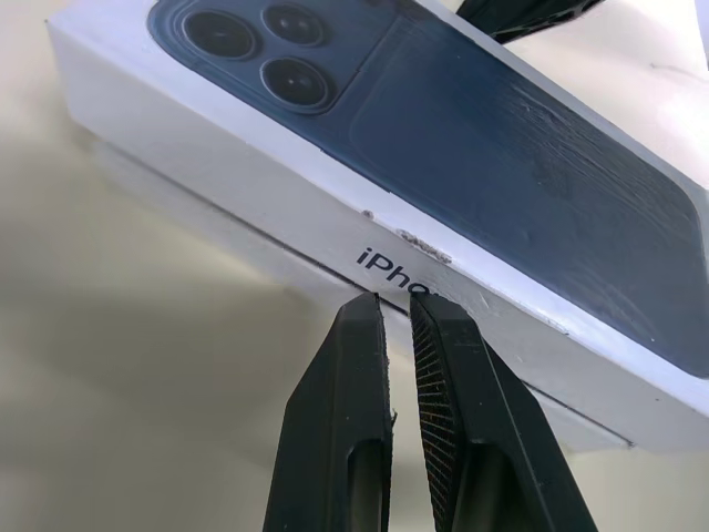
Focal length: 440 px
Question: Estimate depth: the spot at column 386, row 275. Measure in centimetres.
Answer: around 10 centimetres

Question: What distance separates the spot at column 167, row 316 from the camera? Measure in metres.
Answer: around 0.12 metres

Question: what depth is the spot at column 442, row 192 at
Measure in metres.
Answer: around 0.10 metres

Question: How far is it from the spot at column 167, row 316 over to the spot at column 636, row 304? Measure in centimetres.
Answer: around 12 centimetres

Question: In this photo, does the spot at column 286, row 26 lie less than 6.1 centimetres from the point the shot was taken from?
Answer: no

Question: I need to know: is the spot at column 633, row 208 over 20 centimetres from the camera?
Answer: no

